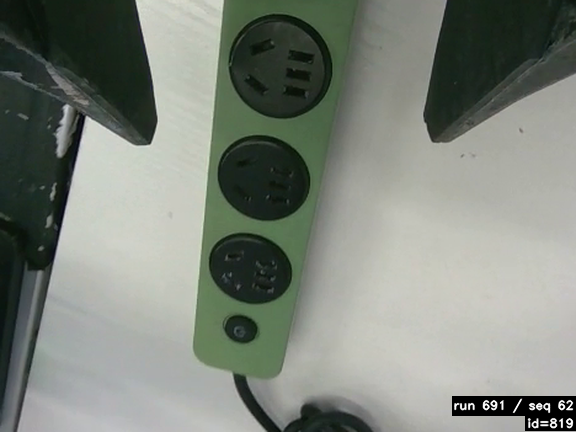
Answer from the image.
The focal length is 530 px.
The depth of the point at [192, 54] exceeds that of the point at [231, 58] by 3.4cm.
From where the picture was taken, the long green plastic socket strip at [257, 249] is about 22.6cm away.
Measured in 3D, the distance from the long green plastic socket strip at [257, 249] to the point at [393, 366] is 11.2cm.
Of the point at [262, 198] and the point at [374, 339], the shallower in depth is the point at [262, 198].
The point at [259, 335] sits 25.3cm from the camera.
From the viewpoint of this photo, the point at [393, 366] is 28.5cm away.
